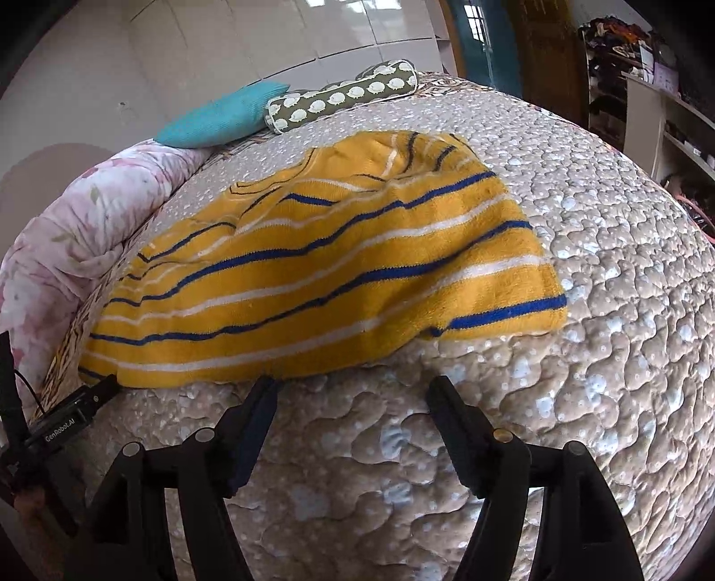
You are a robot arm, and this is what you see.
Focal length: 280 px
Estimate depth: the surface at <187, 355>.
a. 14.7 centimeters
b. 30.2 centimeters

a

Estimate depth: the surface at <313, 101>.
a. 54.8 centimeters
b. 35.5 centimeters

a

Estimate depth: the surface at <405, 476>.
a. 15.1 centimeters
b. 22.9 centimeters
c. 6.5 centimeters
d. 9.9 centimeters

d

